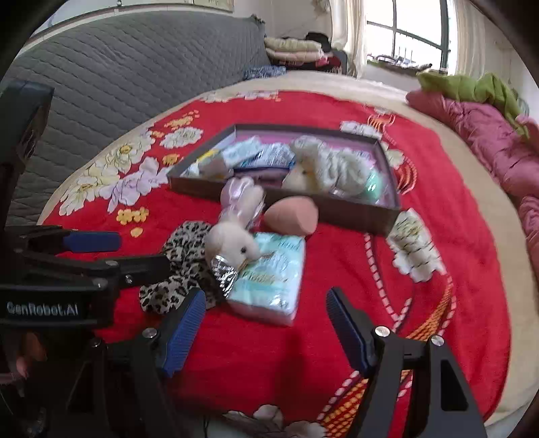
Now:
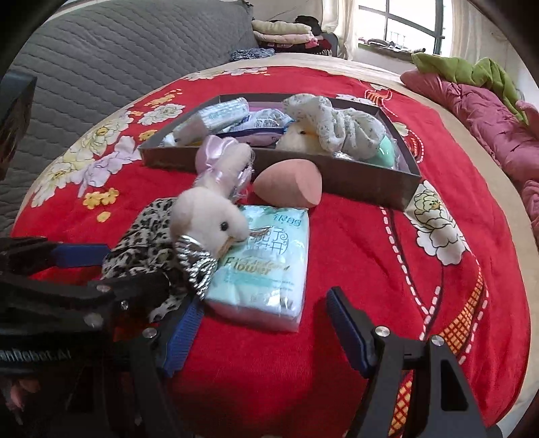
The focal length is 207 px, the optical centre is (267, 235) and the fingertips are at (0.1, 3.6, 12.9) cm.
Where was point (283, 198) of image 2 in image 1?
[286, 228]
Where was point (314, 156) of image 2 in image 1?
[312, 194]
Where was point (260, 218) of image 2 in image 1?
[269, 243]
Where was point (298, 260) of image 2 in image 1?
[294, 275]
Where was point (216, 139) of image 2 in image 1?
[236, 182]
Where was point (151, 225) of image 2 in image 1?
[183, 244]
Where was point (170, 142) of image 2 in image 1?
[195, 173]
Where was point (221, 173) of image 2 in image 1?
[241, 210]
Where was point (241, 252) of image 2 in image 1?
[254, 268]
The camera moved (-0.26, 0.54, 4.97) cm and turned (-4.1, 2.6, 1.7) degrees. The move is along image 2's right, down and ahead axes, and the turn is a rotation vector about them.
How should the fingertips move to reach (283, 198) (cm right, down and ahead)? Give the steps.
In image 1: (286, 228)
Lens distortion: small
Without the rotation = (286, 228) rotated by (4.1, -2.6, -1.7) degrees = (276, 213)
Disparity in y = 213 - 198 = 15 px
Pixels from centre = 213 - 235 = -22 px
Depth = (focal length × move down - pixels from centre × move ahead) / disparity = (207 × 0.54 - (-22) × 4.97) / 15 = (111.78 - (-109.34)) / 15 = 221.12 / 15 = 14.7 cm
Right of the camera = (x - centre x) × depth / focal length = (283 - 267) × 14.7 / 207 = 1.1 cm
Down from the camera = (y - centre y) × depth / focal length = (198 - 235) × 14.7 / 207 = -2.6 cm
Offset = (right, down, depth) - fingertips = (1.1, -2.6, 14.7) - (0.1, 3.6, 12.9) = (1.0, -6.2, 1.8) cm
Would the fingertips close on that exact spot? no
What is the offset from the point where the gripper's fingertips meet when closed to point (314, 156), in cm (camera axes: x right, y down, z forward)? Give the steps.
In image 1: (312, 194)
Lens distortion: too large to triangulate
Depth by eye ≈ 15.1 cm
Right of the camera ≈ 3.7 cm
Down from the camera ≈ -6.2 cm
Offset = (right, down, depth) - fingertips = (3.7, -6.2, 15.1) - (0.1, 3.6, 12.9) = (3.6, -9.8, 2.2) cm
Would the fingertips close on that exact spot? no
